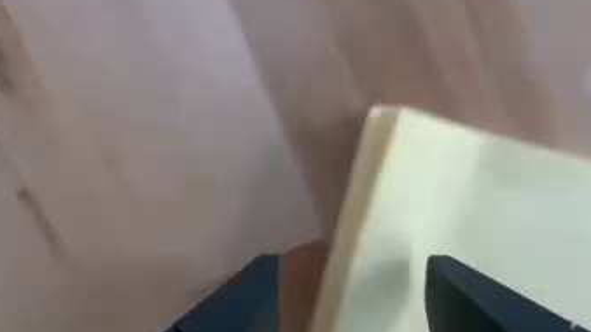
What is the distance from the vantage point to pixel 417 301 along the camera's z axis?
4.78 inches

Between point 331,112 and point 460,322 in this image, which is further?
point 331,112

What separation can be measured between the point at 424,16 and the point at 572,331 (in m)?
0.07

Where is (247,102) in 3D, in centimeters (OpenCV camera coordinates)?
(-1.0, -1.3, 12.1)

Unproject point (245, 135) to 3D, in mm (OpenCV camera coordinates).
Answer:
(-10, -6, 121)

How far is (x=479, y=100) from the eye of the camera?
4.60 inches

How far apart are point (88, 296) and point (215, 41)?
6.3 centimetres

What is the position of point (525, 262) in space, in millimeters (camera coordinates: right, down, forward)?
(49, 21, 119)

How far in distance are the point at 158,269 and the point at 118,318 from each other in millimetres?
15

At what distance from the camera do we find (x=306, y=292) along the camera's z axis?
4.84 inches

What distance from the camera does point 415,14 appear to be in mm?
116

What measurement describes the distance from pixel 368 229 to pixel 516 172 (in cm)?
3.3

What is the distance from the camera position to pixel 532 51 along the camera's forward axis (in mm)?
115

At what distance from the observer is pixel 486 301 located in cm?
8.3

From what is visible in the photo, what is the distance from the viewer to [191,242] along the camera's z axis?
0.407 ft

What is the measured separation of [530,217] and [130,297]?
89mm

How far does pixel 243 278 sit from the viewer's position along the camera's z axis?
0.299 feet

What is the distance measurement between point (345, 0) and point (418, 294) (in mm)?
64

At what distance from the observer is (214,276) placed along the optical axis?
12.4 centimetres

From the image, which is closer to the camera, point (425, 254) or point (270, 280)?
point (270, 280)
